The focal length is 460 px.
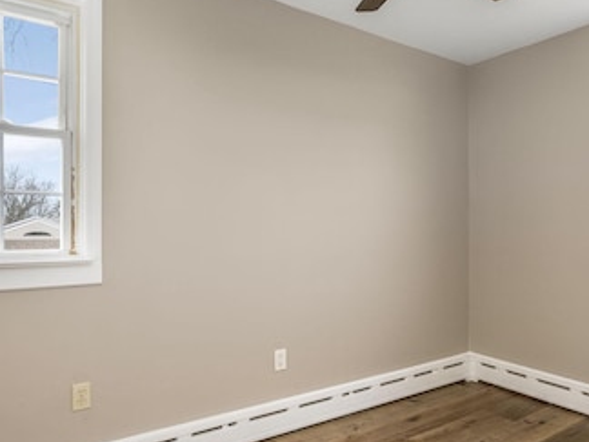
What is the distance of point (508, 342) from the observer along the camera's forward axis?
3260 millimetres

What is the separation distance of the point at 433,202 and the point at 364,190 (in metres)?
0.68

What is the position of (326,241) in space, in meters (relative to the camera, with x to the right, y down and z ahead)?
(0.22, 0.13, 2.91)

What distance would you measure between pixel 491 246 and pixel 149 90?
2593 mm

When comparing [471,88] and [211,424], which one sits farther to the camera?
[471,88]

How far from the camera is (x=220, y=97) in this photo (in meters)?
2.57

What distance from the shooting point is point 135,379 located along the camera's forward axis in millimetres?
2343

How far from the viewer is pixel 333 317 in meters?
2.93

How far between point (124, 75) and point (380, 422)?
7.91 ft

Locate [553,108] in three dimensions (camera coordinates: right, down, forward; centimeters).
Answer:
(179, -77, 298)

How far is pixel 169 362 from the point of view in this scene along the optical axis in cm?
243

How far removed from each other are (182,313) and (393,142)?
1802mm

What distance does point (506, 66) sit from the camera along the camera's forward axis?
3.31 meters

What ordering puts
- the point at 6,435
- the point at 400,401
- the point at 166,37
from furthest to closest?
the point at 400,401 → the point at 166,37 → the point at 6,435

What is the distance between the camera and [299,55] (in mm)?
2814

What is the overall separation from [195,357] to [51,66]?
5.09 feet

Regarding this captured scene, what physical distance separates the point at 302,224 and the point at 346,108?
827 millimetres

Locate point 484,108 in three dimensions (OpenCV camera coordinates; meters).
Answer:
(1.51, -0.88, 3.49)

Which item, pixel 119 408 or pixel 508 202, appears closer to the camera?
pixel 119 408

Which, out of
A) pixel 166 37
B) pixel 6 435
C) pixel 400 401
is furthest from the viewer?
pixel 400 401

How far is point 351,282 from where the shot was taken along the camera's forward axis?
301 centimetres

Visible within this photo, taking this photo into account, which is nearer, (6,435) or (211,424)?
(6,435)

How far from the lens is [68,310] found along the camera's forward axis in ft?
7.24
